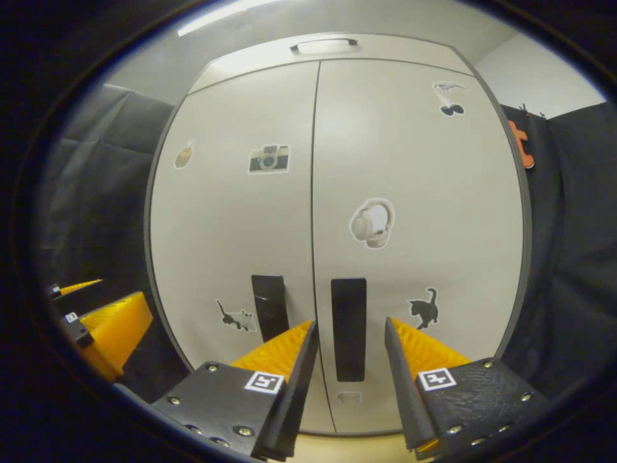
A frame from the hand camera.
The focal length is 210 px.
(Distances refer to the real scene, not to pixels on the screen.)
1. distance from the spot at <488, 346> to the spot at <288, 262>?
approximately 266 millimetres
2. Could you check if the black vertical handle at <349, 327> is closer to the camera than 390 millimetres? Yes or no?
yes
